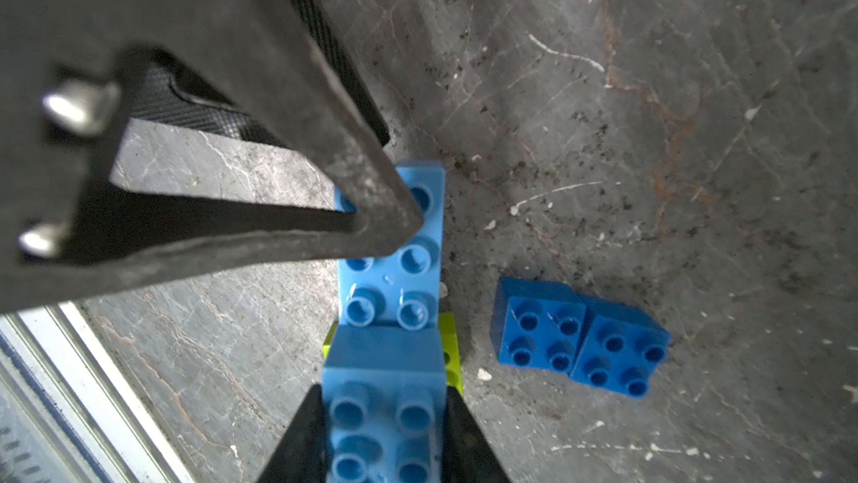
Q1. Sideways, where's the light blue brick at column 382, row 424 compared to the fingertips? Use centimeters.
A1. 0.2 centimeters to the left

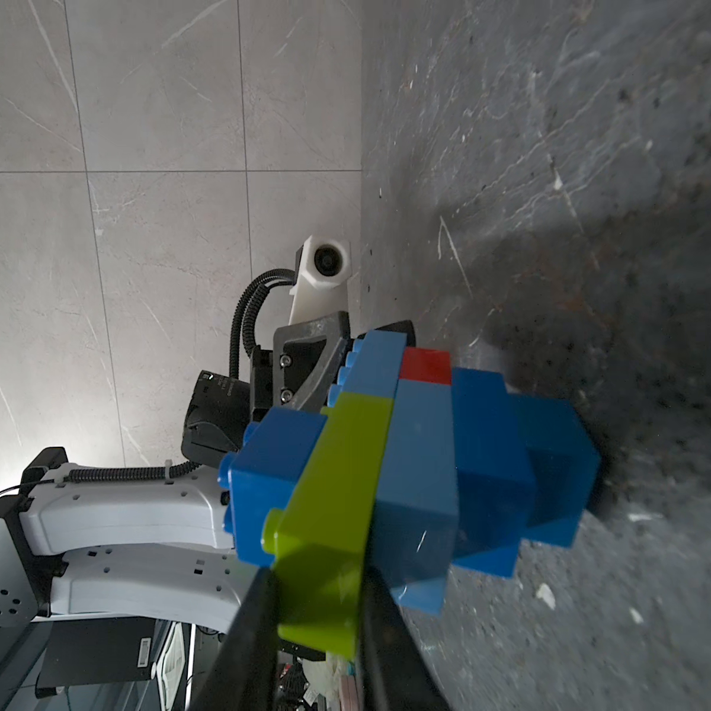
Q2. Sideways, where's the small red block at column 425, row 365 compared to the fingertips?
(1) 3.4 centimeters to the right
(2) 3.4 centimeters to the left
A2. 1

